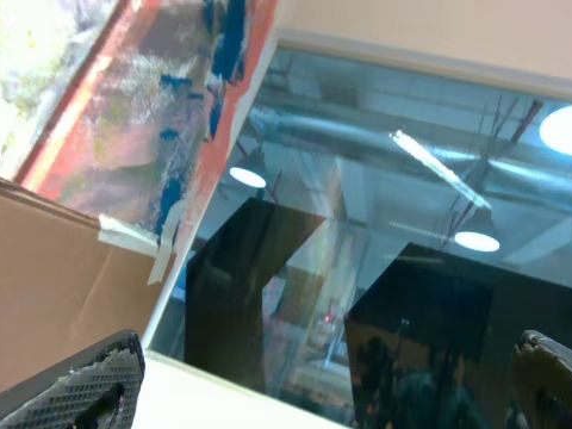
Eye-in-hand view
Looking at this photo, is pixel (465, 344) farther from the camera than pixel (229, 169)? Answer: no
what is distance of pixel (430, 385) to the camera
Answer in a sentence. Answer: It's about 79.3 cm away.
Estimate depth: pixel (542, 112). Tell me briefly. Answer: Depth: 94.4 cm.
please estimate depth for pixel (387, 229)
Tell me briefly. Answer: Somewhere near 92.6 cm.
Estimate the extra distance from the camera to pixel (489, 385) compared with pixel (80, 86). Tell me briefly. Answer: Estimated 16.0 cm.
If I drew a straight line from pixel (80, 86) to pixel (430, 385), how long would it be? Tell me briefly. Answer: About 84.7 cm apart.
